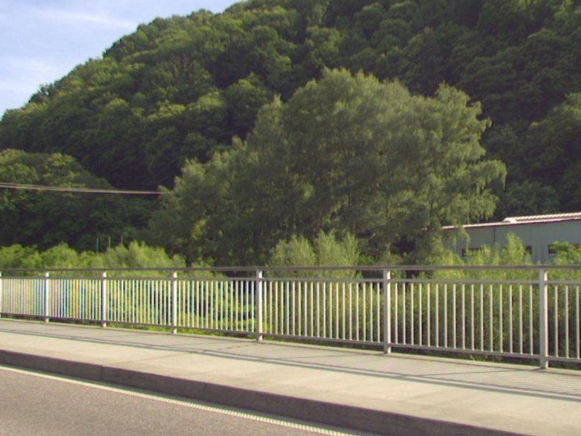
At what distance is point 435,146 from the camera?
77966 mm

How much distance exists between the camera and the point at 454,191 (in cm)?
7720

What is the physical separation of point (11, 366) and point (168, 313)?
3.03 metres

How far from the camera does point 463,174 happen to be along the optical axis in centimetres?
7808

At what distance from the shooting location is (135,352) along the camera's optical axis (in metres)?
11.0

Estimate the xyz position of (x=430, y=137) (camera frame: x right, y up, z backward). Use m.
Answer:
(14.96, 8.27, -75.87)

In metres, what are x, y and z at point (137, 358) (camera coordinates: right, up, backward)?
(-2.14, -1.92, -10.22)

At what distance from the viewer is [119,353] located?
10992 mm

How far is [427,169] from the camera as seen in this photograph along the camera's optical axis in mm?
78602

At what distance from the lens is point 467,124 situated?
7845 cm

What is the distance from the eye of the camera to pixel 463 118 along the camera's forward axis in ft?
259

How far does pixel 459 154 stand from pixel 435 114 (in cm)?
494

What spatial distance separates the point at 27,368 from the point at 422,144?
70.7m

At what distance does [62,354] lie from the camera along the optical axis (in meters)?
10.8

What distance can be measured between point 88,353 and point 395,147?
226 feet

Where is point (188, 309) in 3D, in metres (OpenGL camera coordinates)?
(-1.82, -1.61, -13.12)

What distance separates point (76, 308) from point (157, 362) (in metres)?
6.41

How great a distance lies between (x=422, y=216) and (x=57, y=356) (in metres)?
69.5
